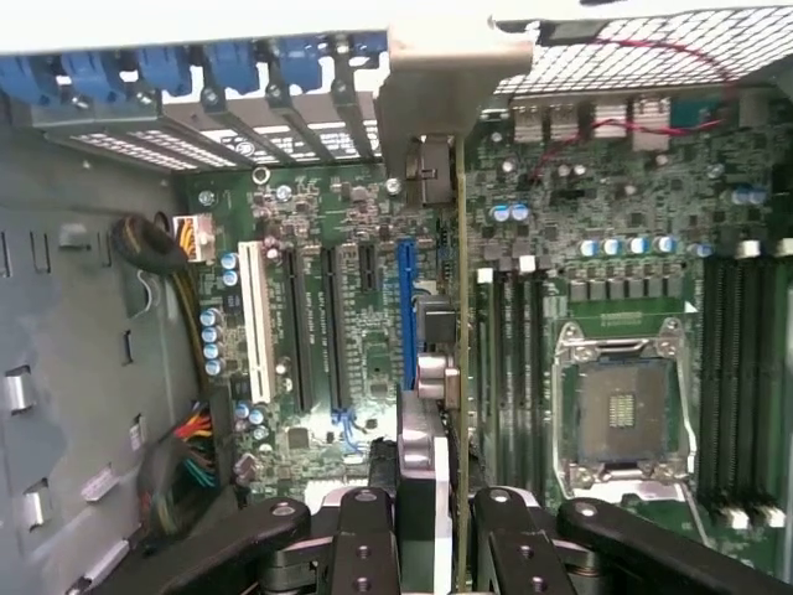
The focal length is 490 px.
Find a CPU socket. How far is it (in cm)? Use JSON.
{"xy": [626, 410], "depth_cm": 27.0}
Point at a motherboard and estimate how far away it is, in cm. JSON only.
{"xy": [348, 336], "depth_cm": 26.8}
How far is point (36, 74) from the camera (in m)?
0.14
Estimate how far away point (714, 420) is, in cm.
27.0
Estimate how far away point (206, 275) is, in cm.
26.4
